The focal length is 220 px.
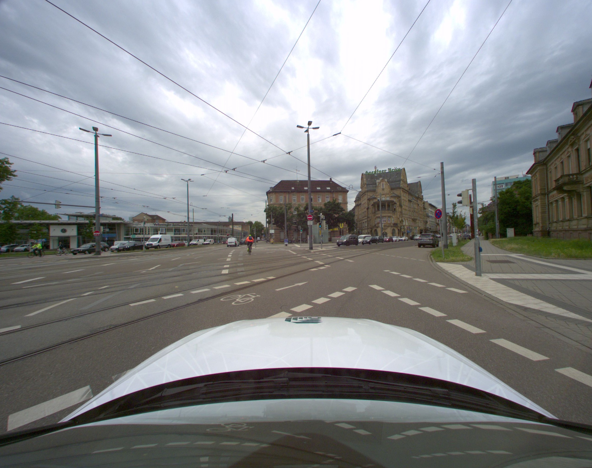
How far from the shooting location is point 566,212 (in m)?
24.8

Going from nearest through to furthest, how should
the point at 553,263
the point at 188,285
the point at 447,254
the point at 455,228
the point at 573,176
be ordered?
the point at 188,285
the point at 553,263
the point at 447,254
the point at 573,176
the point at 455,228

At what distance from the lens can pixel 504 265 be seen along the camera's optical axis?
948 centimetres

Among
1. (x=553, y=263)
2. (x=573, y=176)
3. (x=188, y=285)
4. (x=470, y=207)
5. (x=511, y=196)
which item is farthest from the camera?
(x=511, y=196)

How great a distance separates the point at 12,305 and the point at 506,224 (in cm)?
6295

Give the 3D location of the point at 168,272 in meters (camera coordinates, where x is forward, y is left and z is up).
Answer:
(9.94, 5.89, -1.77)

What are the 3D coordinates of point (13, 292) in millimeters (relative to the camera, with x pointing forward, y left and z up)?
(6578, 8504, -1744)

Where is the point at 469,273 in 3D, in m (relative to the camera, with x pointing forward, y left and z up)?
(8.33, -6.36, -1.51)

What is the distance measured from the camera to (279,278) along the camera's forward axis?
24.7 feet

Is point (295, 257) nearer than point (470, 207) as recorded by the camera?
No

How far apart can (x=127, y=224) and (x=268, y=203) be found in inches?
1655

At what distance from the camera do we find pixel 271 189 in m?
68.0

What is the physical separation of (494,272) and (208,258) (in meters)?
16.3

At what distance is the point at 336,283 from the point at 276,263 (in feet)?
19.3

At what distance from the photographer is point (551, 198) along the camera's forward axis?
98.0ft

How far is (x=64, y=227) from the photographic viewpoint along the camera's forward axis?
5844cm

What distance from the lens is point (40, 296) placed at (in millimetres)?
5894

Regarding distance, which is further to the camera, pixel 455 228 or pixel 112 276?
pixel 455 228

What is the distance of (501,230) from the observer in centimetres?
4490

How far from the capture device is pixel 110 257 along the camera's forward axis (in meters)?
21.5

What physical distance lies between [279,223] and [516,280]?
182ft

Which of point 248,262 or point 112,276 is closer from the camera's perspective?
point 112,276

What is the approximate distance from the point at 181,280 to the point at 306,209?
177 ft
